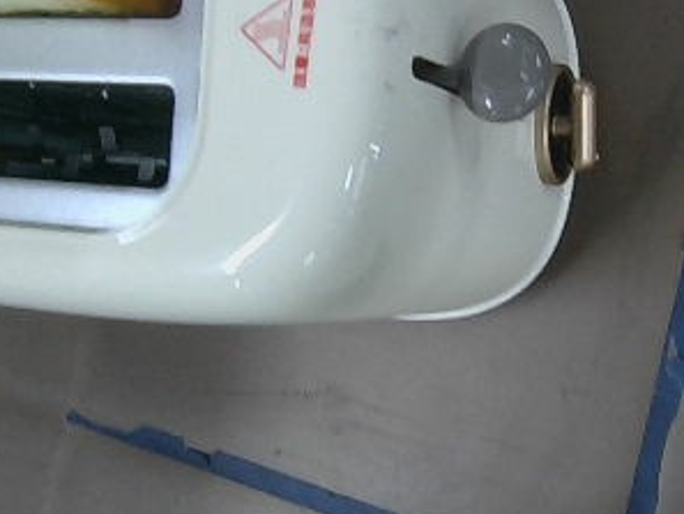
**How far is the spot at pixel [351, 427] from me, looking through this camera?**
About 423 millimetres.

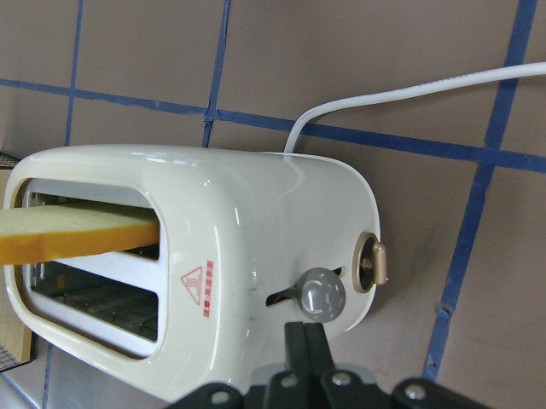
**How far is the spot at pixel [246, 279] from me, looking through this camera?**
About 166 millimetres.

